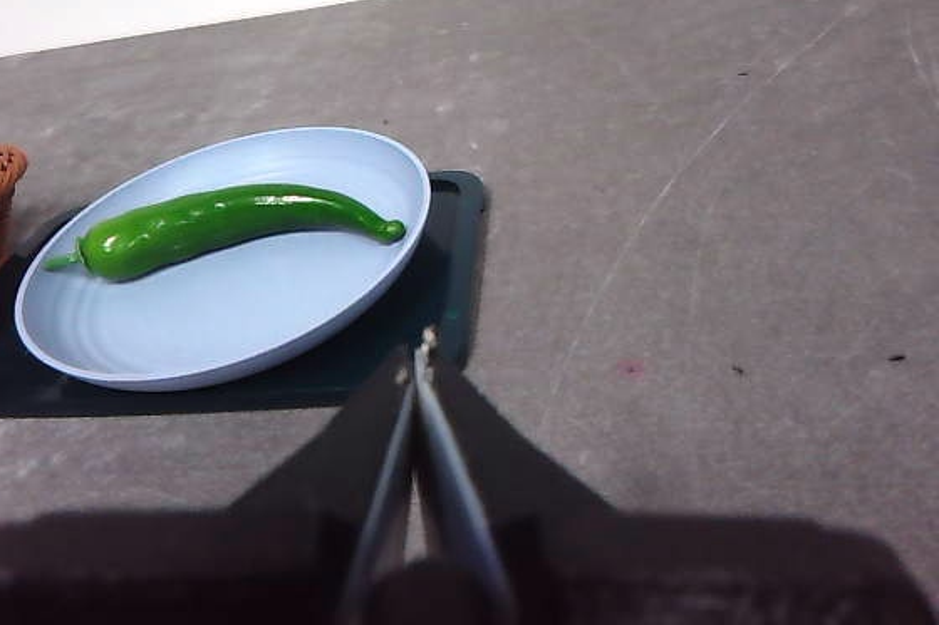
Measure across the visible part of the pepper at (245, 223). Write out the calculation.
True size ≈ 14.6 cm
Edges: (75, 248), (366, 207)
Size in pixels = √((366 - 75)² + (248 - 207)²) = 294 px
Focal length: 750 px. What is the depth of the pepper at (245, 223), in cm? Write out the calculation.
Distance = focal length · true size / size in pixels = 750 · 14.6 / 294 = 37.2 cm
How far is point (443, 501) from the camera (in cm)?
9.9
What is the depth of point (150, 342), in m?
0.34
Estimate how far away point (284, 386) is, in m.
0.31
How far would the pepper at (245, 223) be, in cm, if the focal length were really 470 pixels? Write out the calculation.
Distance = focal length · true size / size in pixels = 470 · 14.6 / 294 = 23.3 cm
